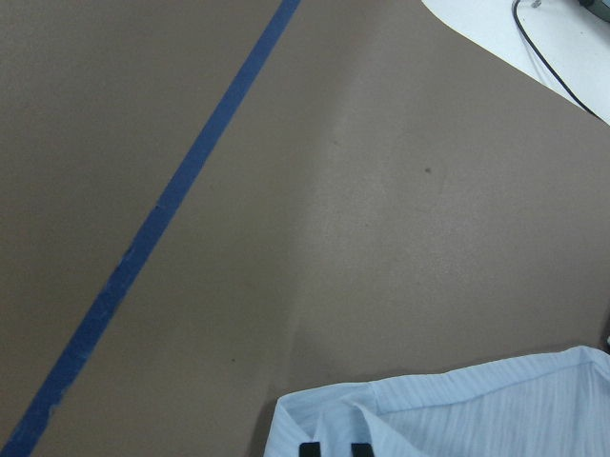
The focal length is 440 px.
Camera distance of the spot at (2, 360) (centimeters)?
Its depth is about 17.8 centimeters.
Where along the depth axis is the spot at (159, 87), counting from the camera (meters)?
Its depth is about 0.235 meters.
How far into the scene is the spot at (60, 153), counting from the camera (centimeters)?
It's roughly 20.9 centimeters from the lens.
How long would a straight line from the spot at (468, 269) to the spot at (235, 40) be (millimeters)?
They're about 190 millimeters apart.
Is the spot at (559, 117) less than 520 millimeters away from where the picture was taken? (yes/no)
yes
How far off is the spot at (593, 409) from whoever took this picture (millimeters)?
251 millimeters.
